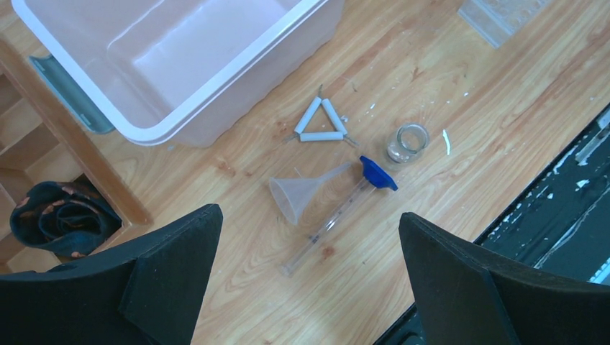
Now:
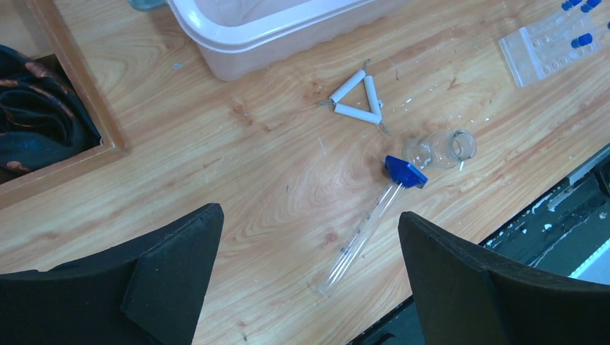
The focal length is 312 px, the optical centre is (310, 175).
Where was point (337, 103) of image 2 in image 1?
[301, 133]
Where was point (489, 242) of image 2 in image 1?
[506, 218]
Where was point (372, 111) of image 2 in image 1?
[336, 129]
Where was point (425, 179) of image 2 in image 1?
[392, 178]
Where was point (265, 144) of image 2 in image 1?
[250, 187]
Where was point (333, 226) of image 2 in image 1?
[327, 241]
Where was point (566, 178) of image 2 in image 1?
[593, 123]
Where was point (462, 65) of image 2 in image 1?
[421, 53]
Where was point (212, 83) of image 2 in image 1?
[198, 152]
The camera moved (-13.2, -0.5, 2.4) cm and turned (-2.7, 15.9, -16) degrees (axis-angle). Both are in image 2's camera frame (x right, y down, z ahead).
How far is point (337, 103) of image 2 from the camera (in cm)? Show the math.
Match in image 1: (301, 133)
Lens distortion: small
Corrected for the turn = (301, 133) rotated by (2.7, -15.9, 16) degrees = (227, 103)
Parallax in x = 227 - 337 = -110 px
Pixels from centre = 227 - 310 = -83 px
Depth = (focal length · move right - pixels from centre · move ahead) / parallax = (312 · (-13.2) - (-83) · 2.4) / (-110) = (-4118.4 - (-199.2)) / (-110) = -3919.2 / (-110) = 35.6 cm
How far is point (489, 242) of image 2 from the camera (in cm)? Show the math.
Match in image 1: (506, 218)
Lens distortion: small
Corrected for the turn = (506, 218) rotated by (2.7, -15.9, 16) degrees = (386, 234)
Parallax in x = 386 - 489 = -103 px
Pixels from centre = 386 - 310 = 76 px
Depth = (focal length · move right - pixels from centre · move ahead) / parallax = (312 · (-13.2) - 76 · 2.4) / (-103) = (-4118.4 - 182.4) / (-103) = -4300.8 / (-103) = 41.8 cm
